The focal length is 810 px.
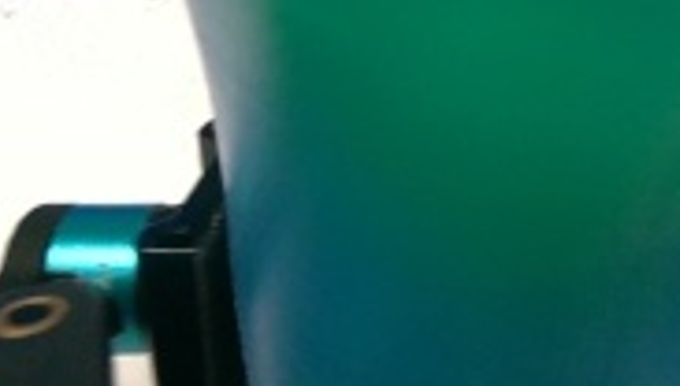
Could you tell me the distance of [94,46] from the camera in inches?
9.31

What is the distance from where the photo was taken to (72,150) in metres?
0.208

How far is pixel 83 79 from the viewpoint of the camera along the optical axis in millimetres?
227

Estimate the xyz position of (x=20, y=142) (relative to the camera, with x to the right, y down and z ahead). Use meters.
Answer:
(-0.080, -0.013, 0.212)

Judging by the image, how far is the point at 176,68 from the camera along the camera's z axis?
0.226 meters

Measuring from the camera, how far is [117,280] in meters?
0.083

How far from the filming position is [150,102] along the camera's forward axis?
0.715 feet

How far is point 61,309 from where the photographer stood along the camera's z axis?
0.231 feet

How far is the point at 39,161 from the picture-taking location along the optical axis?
20.7 cm

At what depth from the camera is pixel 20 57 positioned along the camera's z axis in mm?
236
